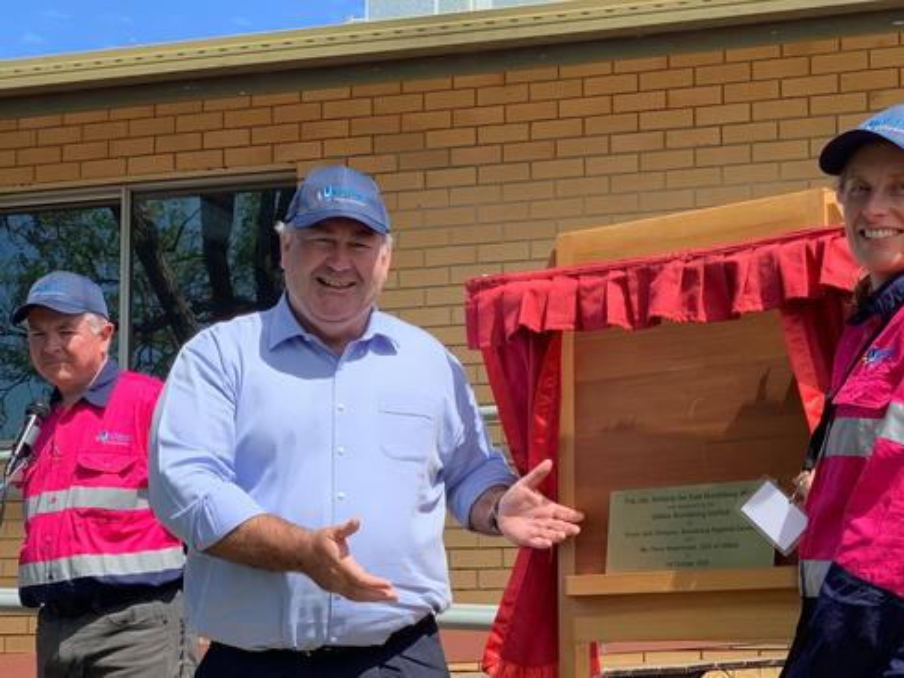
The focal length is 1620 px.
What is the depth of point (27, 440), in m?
5.531
